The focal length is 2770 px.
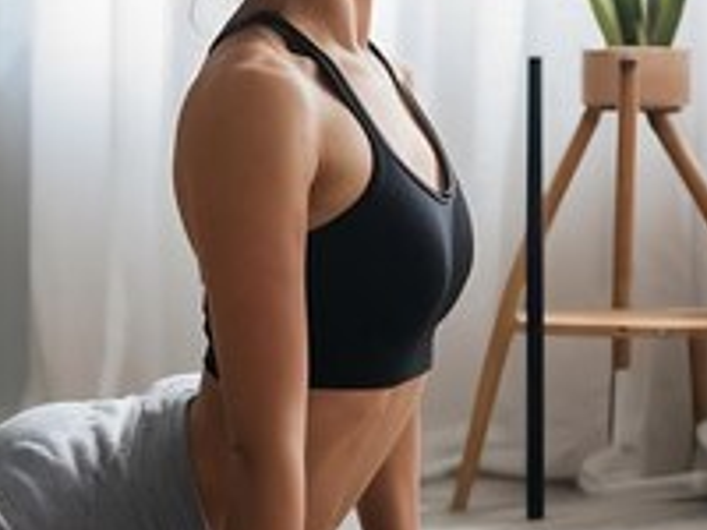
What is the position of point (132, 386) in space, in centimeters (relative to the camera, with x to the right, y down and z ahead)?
(-36, 20, 448)

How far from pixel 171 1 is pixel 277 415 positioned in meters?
2.37

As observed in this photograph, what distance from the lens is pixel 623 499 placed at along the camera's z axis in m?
3.87

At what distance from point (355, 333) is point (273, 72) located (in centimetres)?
23

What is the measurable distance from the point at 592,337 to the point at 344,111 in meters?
1.74

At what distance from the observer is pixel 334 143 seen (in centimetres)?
216

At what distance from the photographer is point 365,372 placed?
2.22 m

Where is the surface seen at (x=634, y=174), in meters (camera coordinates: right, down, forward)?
(0.38, -0.12, 3.84)

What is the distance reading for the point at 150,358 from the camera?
14.6 ft

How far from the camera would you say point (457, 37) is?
13.7ft

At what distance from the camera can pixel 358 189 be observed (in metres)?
2.17

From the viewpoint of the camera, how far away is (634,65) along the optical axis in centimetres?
364

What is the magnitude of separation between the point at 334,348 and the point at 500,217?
1.93 m

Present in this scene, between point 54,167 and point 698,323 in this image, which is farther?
point 54,167

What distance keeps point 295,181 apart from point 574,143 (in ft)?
5.65

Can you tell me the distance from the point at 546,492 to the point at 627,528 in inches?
14.3

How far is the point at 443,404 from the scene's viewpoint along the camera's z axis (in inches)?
164

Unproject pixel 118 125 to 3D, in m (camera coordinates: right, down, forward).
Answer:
(-0.38, -0.22, 4.43)

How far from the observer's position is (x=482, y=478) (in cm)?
410
